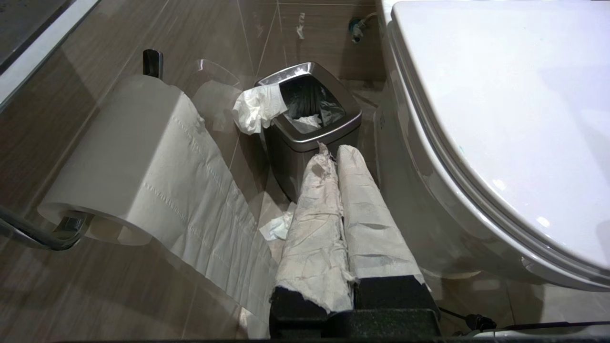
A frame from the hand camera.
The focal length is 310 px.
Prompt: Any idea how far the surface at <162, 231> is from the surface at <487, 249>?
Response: around 0.383 m

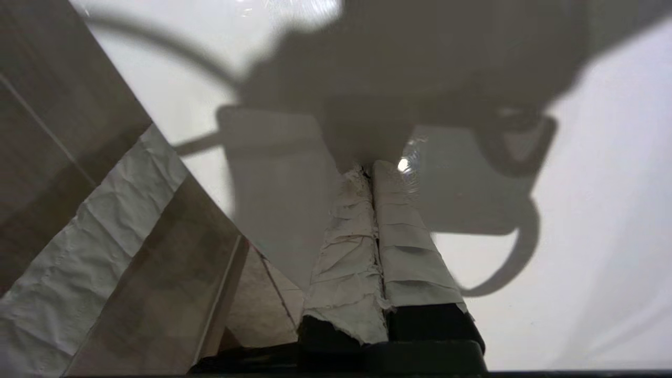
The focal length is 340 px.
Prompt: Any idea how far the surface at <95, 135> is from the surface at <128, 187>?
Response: around 0.149 m

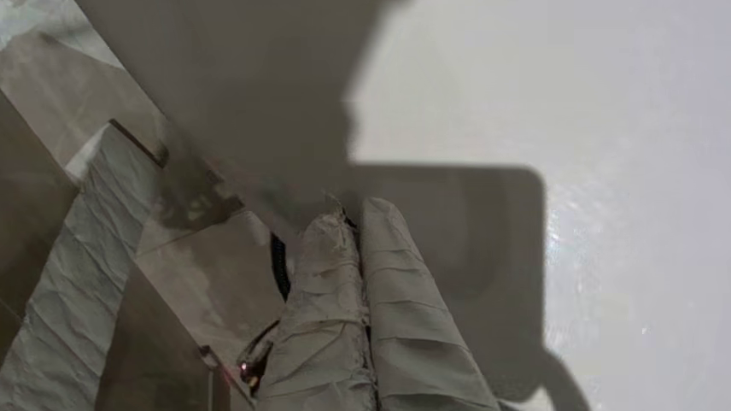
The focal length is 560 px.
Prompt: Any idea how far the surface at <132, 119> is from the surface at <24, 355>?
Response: around 0.413 m

